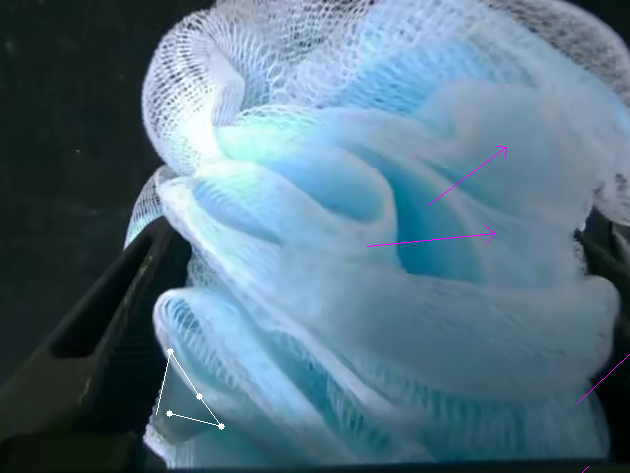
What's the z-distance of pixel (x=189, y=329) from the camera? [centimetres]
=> About 7.9 centimetres.
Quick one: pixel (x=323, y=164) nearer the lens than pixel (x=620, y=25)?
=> Yes.
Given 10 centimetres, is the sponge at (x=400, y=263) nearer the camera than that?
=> Yes.
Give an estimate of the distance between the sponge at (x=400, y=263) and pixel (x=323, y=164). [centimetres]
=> About 2.4 centimetres.
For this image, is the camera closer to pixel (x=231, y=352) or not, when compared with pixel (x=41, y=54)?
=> Yes.
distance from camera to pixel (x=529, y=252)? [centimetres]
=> About 8.1 centimetres.
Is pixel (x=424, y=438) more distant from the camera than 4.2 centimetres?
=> Yes.
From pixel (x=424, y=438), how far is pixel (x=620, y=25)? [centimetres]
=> About 14.0 centimetres.
